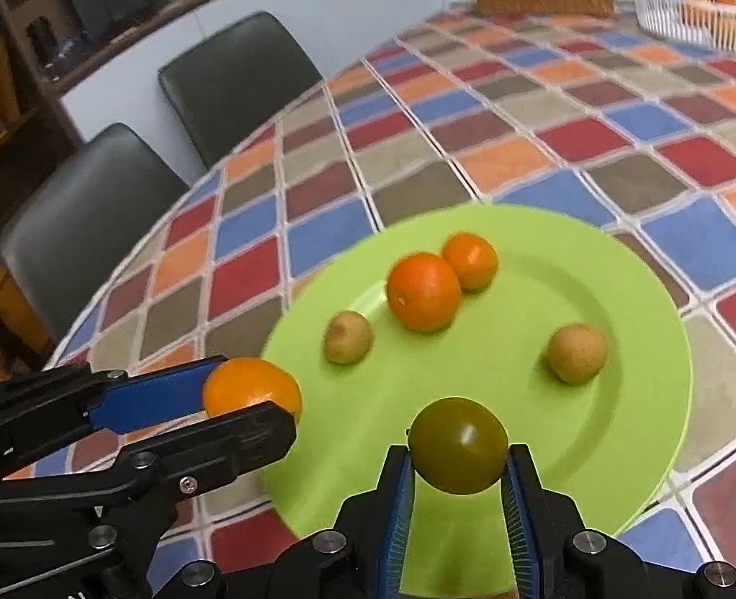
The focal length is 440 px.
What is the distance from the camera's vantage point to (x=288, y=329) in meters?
0.260

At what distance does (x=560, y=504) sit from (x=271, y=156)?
0.501m

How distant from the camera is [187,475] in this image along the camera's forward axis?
10.2cm

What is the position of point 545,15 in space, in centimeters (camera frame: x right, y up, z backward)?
(28.8, 52.7, -64.2)

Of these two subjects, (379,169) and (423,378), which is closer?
(423,378)

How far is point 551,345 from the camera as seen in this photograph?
0.186 m

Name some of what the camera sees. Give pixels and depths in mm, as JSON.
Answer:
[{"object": "green-brown tomato", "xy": [459, 445], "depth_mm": 106}]

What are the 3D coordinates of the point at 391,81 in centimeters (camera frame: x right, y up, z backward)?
(2.0, 29.9, -55.8)

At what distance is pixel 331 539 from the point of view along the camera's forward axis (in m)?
0.078

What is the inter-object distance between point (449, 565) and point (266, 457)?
3.23 inches

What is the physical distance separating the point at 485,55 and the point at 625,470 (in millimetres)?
575

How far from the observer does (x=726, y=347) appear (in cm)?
17.0

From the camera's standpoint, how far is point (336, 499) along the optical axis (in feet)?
0.602

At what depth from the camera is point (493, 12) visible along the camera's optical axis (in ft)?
2.278

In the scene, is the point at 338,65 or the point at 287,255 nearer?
the point at 287,255

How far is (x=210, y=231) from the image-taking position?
0.429 meters

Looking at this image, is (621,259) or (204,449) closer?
(204,449)

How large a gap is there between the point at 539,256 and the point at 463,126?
21.6 cm
